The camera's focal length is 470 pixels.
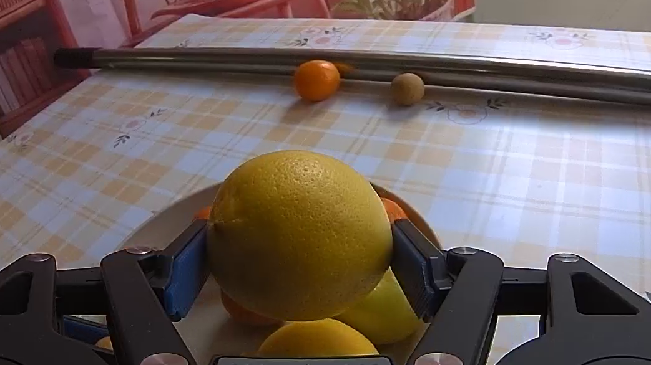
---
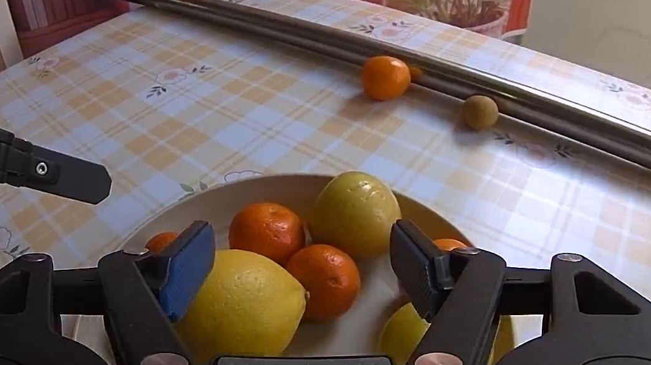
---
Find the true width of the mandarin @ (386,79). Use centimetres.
4 cm

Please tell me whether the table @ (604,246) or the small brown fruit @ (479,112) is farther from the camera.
the small brown fruit

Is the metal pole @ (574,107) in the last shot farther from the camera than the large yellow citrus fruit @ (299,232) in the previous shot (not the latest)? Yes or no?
yes

